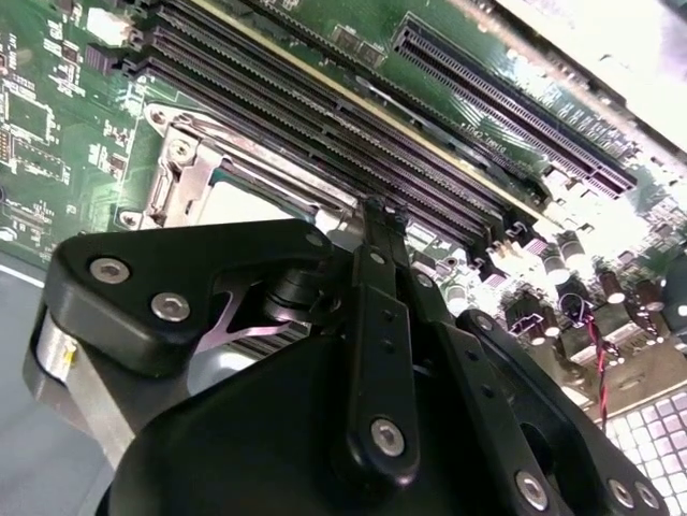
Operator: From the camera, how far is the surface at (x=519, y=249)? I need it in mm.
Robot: 151 mm
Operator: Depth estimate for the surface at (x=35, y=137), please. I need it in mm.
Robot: 165 mm
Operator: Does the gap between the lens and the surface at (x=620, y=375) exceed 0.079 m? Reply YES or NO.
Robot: YES
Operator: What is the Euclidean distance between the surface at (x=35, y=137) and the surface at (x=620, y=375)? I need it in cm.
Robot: 25.6 cm
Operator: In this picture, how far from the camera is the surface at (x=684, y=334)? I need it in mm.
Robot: 155 mm
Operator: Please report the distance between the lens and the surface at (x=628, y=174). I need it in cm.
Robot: 13.4 cm
